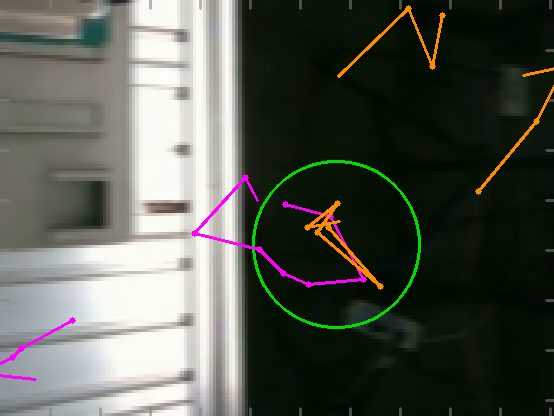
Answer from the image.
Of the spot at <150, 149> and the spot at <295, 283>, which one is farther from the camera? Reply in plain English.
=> Out of the spot at <295, 283> and the spot at <150, 149>, the one further from the camera is the spot at <295, 283>.
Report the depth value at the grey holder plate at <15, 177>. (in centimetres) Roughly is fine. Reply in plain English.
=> Along the camera's viewing axis, the grey holder plate at <15, 177> is 32 centimetres out.
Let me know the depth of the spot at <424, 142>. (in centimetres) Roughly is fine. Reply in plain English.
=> The distance between the lens and the spot at <424, 142> is 128 centimetres.
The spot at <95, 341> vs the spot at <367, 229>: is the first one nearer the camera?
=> Yep
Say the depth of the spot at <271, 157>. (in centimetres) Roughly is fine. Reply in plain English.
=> Relative to the camera, the spot at <271, 157> sits at a depth of 117 centimetres.
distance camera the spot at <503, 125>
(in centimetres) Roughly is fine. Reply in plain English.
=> The spot at <503, 125> has a depth from the camera of 134 centimetres.
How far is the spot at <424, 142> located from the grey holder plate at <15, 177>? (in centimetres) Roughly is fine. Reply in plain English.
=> Straight-line distance, the spot at <424, 142> to the grey holder plate at <15, 177>: 110 centimetres.
